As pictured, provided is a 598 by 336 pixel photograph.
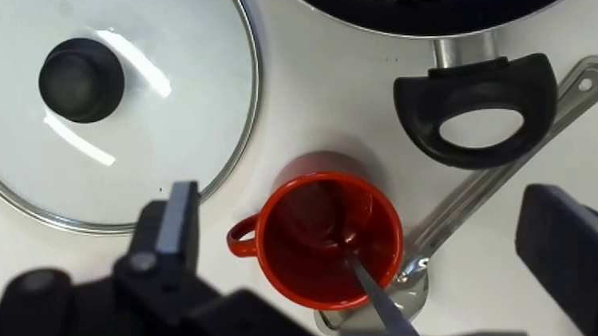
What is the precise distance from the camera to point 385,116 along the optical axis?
0.441m

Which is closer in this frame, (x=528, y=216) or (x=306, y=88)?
(x=528, y=216)

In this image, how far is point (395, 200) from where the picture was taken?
0.458 m

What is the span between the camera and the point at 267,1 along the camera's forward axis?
1.381ft

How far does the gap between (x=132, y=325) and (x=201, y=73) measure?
1.111ft

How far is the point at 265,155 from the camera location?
450 millimetres

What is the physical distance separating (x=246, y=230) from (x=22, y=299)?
34.6 cm

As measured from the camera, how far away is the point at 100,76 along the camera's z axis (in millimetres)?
387

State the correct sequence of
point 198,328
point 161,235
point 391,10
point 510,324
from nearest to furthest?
point 198,328 → point 161,235 → point 391,10 → point 510,324

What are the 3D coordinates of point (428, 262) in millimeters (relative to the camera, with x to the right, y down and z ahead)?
(97, 72, 462)

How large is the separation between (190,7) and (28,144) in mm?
169

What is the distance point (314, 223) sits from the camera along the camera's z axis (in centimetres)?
45.5

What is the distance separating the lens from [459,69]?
327 millimetres

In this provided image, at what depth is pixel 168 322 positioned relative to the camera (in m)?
0.099

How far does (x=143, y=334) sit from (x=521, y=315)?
0.428 metres

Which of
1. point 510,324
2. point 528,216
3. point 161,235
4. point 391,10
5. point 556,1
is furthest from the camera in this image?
point 510,324

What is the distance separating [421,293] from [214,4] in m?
0.271

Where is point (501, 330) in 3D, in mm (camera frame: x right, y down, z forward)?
(158, 127, 485)

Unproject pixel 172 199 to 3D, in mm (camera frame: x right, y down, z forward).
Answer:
(-32, 8, 145)

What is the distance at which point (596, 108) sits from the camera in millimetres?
438

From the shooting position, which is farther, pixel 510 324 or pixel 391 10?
pixel 510 324

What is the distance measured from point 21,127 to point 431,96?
0.313m

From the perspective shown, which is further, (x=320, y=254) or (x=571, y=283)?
(x=320, y=254)
